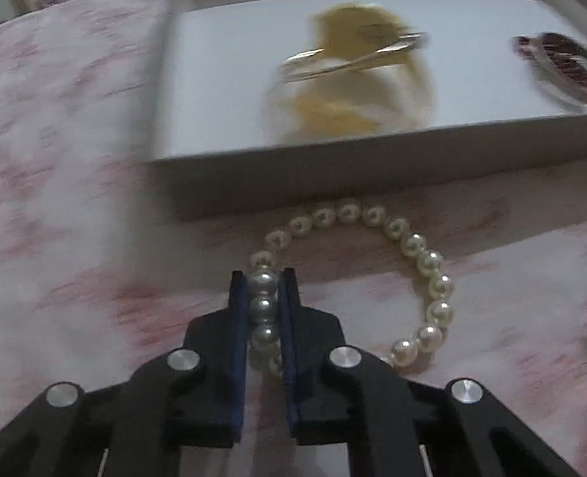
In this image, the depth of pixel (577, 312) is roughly 119 mm.
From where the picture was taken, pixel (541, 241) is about 136 mm away.
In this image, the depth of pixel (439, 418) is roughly 69 mm.
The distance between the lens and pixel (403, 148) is 126 mm.
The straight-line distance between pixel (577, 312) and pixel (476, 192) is 65 mm.
